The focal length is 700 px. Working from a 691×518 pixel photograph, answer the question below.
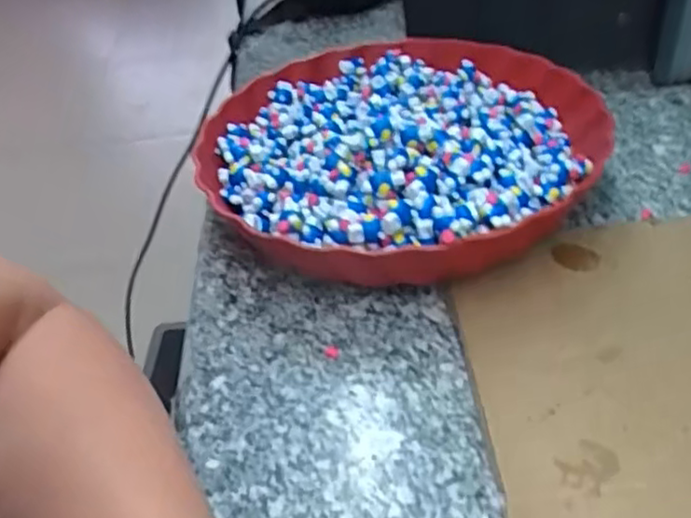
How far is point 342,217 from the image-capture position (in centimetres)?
36.2

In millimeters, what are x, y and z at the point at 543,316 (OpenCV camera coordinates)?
(101, 29, 352)

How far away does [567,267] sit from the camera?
37.9 cm

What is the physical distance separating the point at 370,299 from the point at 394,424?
0.08 meters

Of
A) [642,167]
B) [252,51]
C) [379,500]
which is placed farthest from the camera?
[252,51]

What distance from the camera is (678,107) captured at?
1.650ft

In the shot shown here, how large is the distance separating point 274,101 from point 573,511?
0.33 metres

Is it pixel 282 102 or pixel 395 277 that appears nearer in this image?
pixel 395 277

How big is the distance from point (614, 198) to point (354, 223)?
0.593 ft

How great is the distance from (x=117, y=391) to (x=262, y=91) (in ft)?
0.93

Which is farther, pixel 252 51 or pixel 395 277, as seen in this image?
pixel 252 51

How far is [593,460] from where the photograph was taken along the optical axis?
289mm

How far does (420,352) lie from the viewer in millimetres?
349

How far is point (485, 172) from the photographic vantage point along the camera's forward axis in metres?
0.37

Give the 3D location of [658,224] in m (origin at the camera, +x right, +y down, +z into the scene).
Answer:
(0.186, -0.020, 0.405)

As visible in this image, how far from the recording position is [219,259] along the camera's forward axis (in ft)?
1.38

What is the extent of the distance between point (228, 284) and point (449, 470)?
172mm

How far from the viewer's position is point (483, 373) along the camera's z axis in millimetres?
336

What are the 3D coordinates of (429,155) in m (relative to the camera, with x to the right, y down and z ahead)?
(0.046, -0.058, 0.384)

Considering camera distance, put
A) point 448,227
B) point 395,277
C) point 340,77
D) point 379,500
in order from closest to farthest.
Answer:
point 379,500 → point 448,227 → point 395,277 → point 340,77

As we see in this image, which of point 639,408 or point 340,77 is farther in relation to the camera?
point 340,77

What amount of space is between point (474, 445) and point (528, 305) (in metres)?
0.09

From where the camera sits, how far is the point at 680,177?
0.44m
